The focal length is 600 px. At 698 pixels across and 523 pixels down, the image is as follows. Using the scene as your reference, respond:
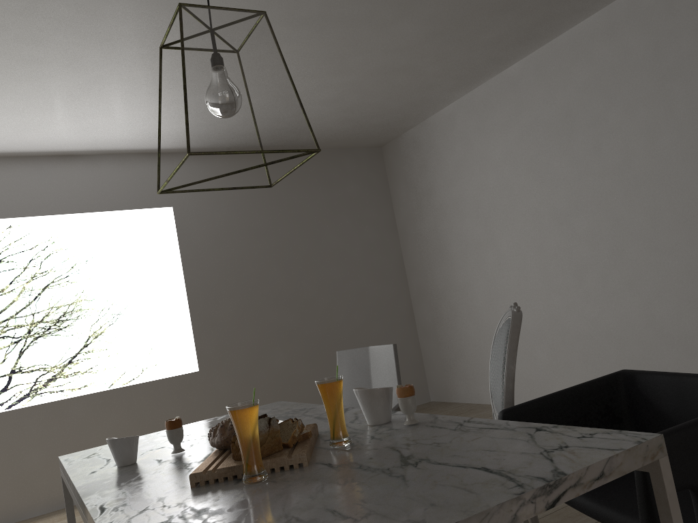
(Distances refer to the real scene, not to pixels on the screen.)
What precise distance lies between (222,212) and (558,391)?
11.7ft

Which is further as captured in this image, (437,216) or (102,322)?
(437,216)

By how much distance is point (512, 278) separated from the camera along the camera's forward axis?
14.4 feet

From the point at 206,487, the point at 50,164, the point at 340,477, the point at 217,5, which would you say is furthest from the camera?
the point at 50,164

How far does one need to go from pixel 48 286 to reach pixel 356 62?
279cm

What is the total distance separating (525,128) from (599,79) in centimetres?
63

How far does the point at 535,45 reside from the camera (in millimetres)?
3897

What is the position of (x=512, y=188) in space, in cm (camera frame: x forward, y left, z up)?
(430, -116, 52)

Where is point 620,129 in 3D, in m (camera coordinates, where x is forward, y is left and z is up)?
(3.51, -1.58, 0.77)

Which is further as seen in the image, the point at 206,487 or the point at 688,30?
the point at 688,30

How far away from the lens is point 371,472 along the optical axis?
117 centimetres

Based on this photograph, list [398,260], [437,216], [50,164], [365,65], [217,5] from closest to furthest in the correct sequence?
[217,5], [365,65], [50,164], [437,216], [398,260]

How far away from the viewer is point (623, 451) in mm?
1011

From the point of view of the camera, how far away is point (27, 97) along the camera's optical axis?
3299 millimetres

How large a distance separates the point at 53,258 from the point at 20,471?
5.00ft

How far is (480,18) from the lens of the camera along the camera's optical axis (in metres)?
3.35

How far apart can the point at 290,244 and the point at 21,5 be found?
9.34 ft

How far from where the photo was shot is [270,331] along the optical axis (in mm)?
4819

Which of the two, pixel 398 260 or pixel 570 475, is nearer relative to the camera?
pixel 570 475

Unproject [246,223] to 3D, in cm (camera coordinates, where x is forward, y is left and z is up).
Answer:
(487, 83, 31)

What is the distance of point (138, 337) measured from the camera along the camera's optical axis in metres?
4.72

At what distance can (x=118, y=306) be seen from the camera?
4.69m

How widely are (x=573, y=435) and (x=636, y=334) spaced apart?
273 centimetres
